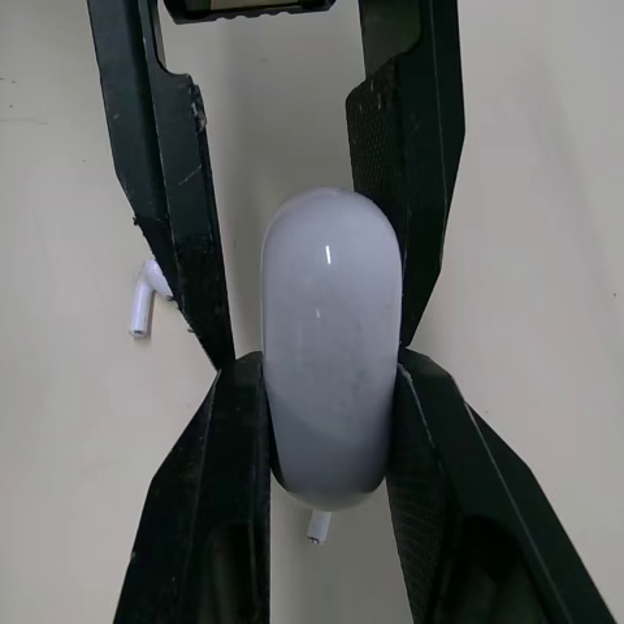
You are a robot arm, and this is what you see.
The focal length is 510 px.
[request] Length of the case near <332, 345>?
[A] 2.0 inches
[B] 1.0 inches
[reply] A
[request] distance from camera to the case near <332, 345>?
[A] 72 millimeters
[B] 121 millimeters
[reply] A
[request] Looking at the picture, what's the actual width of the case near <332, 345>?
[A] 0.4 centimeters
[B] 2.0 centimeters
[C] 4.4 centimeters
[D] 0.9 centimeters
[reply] B
